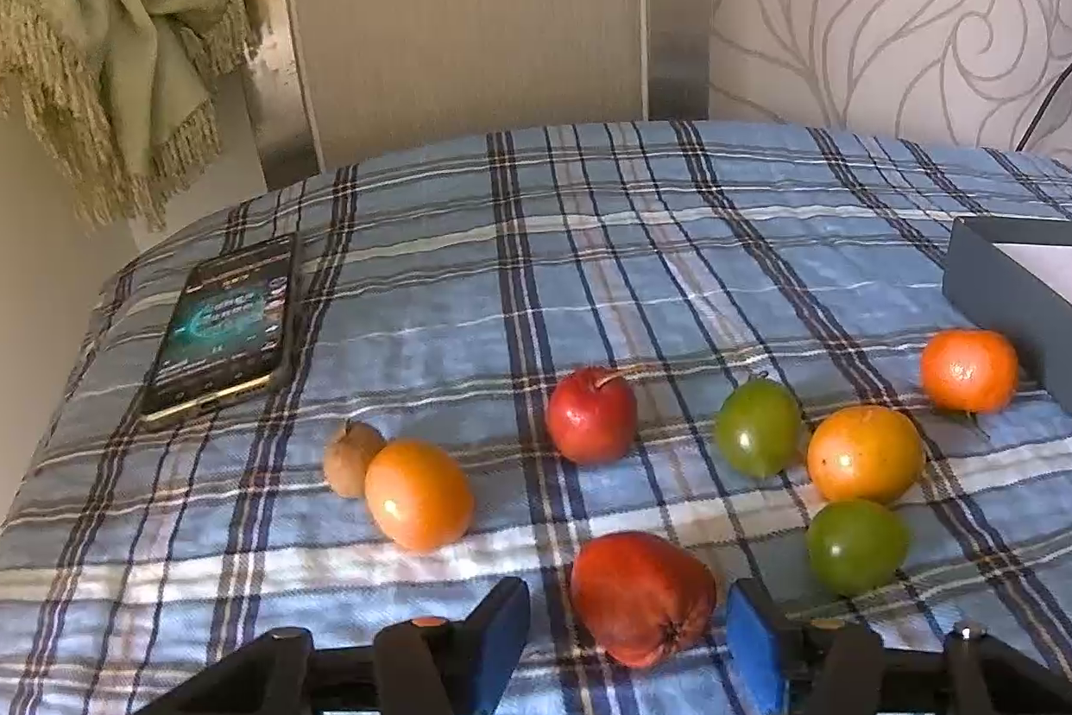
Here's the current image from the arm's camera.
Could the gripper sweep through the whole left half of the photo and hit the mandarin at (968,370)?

no

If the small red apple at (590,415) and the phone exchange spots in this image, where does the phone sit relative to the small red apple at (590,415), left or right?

right

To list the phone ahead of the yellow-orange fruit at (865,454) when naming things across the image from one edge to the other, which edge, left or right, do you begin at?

left

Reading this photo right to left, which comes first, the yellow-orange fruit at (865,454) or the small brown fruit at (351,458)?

the yellow-orange fruit

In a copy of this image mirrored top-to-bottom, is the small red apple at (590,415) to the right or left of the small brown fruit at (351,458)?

right

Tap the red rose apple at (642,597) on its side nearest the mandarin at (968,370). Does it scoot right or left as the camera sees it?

left

